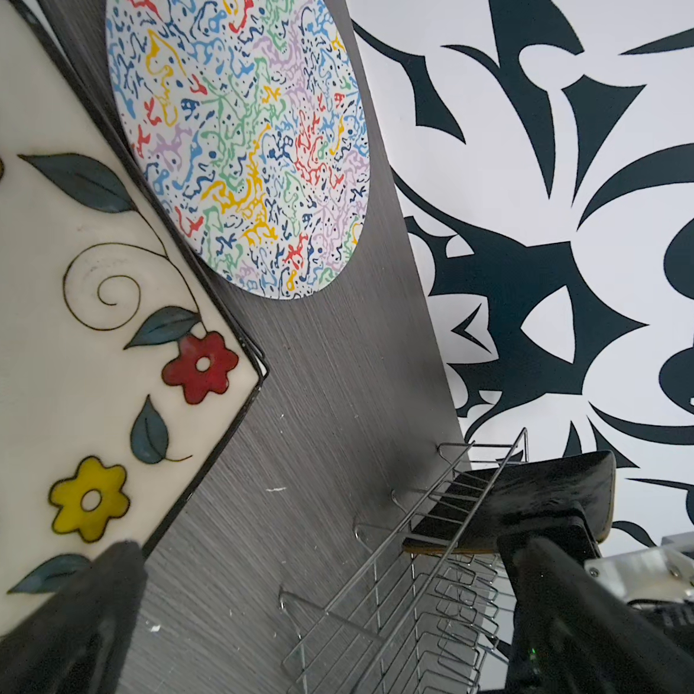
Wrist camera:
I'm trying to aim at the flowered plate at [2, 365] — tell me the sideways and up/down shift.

Left by 0.129 m, up by 0.008 m

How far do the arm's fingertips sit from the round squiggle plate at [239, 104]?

0.289 m

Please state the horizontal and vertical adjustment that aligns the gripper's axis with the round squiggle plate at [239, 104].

Left by 0.059 m, up by 0.101 m

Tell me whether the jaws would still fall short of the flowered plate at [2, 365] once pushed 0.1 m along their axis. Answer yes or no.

No

